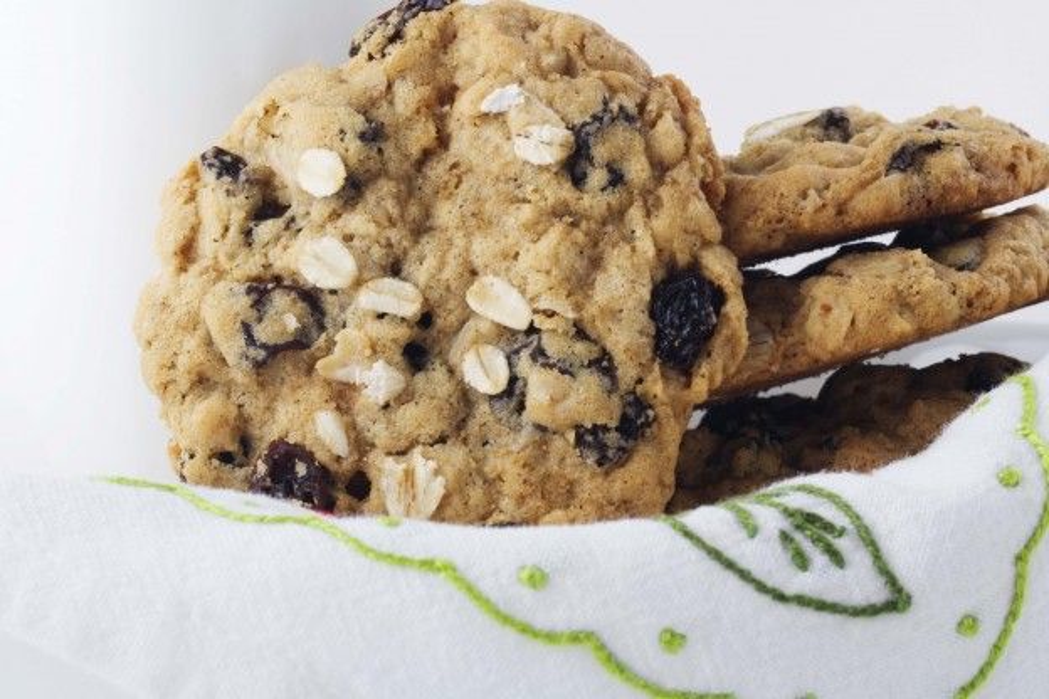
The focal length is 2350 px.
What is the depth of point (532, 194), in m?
0.285
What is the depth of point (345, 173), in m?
0.287
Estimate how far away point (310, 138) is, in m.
0.289
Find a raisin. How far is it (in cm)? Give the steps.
Position in the image: (685, 318)
Edge pixels: (674, 368), (693, 271)
Apparent size = sqrt((693 - 674)**2 + (368 - 271)**2) = 99 px
Physical size ~ 1.2 cm
Distance = focal length * physical size / apparent size = 2350 * 1.2 / 99 = 28.5 cm
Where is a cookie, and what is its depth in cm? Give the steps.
Position in the image: (829, 425)
Edge pixels: (678, 473), (1024, 365)
Apparent size = sqrt((1024 - 678)**2 + (473 - 365)**2) = 362 px
Physical size ~ 4.8 cm
Distance = focal length * physical size / apparent size = 2350 * 4.8 / 362 = 31.2 cm
